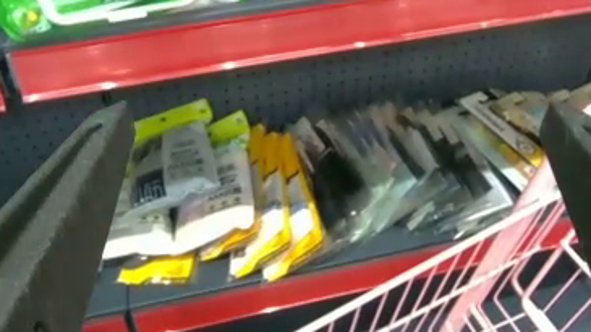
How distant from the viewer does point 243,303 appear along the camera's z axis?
726mm

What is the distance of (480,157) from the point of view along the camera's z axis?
83.2 centimetres

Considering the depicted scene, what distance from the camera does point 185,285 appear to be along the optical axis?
726 mm

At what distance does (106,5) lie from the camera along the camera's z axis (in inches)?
15.09

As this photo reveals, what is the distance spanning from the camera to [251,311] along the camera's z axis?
0.726 metres

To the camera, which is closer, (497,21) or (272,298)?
(497,21)

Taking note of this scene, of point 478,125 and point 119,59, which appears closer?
point 119,59

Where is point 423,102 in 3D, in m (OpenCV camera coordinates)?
(0.222, -0.108, 0.904)

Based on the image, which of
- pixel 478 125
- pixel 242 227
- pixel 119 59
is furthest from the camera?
pixel 478 125

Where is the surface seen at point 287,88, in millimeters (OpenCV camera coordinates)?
(-10, -125, 849)

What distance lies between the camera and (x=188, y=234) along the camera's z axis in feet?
2.380

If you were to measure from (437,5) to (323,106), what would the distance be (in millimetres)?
454

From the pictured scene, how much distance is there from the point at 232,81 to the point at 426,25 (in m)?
0.429

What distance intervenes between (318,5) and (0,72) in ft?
0.832

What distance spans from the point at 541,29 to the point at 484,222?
37.1cm

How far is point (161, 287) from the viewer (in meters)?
0.727

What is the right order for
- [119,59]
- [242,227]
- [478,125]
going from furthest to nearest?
[478,125], [242,227], [119,59]

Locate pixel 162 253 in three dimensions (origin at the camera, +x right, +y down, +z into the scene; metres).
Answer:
(-0.178, 0.119, 0.731)

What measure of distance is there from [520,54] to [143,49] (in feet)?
2.377

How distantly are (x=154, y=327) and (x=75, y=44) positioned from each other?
0.446 m

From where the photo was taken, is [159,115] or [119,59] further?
[159,115]

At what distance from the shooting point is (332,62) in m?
0.831

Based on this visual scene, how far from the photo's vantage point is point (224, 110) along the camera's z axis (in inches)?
33.50
